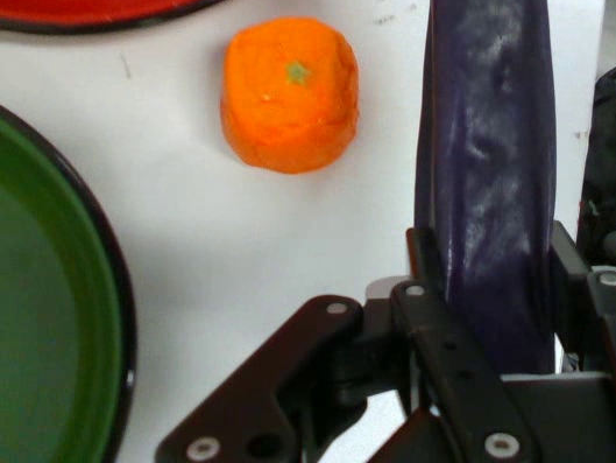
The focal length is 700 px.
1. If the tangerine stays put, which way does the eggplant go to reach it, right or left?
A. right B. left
B
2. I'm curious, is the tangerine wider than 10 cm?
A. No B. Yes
A
